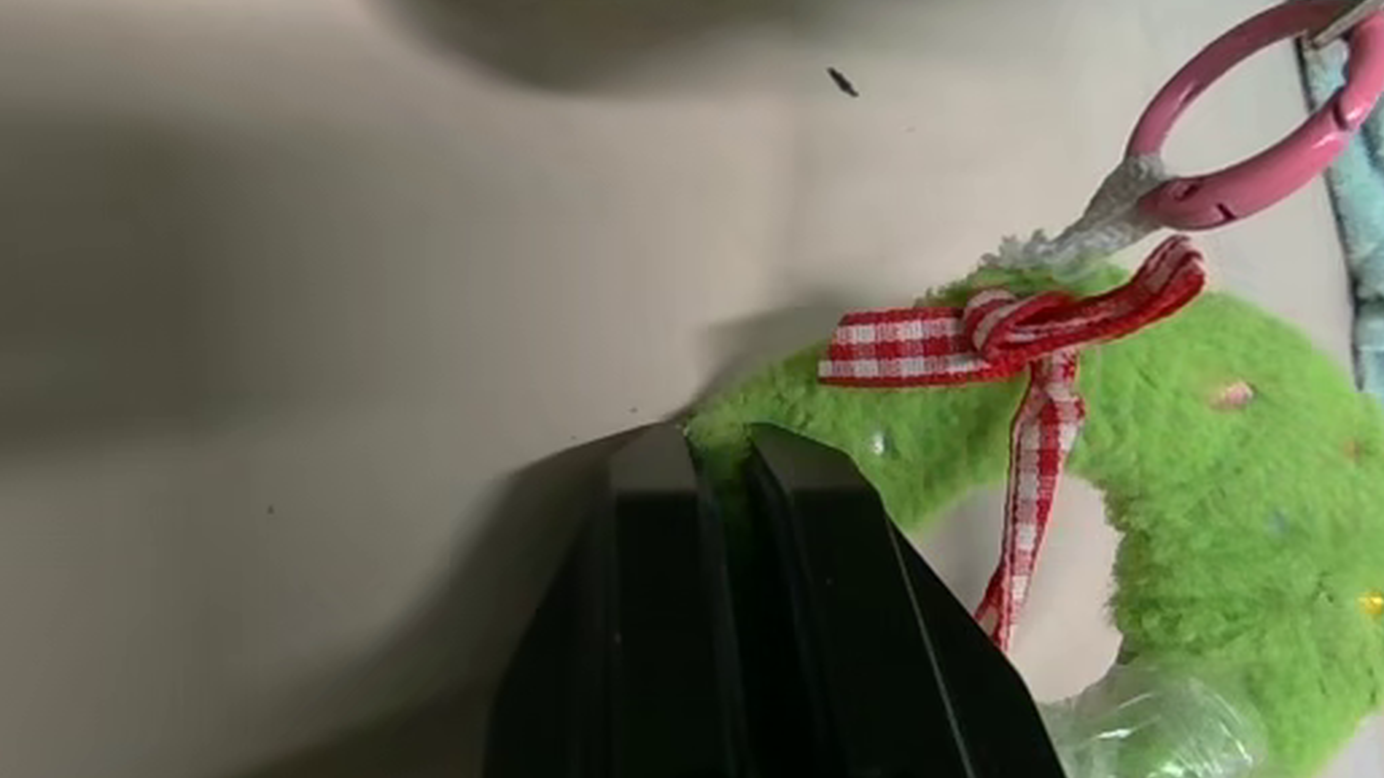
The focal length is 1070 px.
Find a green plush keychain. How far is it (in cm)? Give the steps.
Location: (1258, 485)
Opposite edges: (927, 303), (1324, 764)
Size in pixels = sqrt((1324 - 927)**2 + (764 - 303)**2) = 608 px
Physical size ~ 6.3 cm
Distance = focal length * physical size / size in pixels = 1070 * 6.3 / 608 = 11.1 cm
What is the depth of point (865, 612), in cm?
6.9
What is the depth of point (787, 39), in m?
0.133
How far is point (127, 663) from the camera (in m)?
0.070
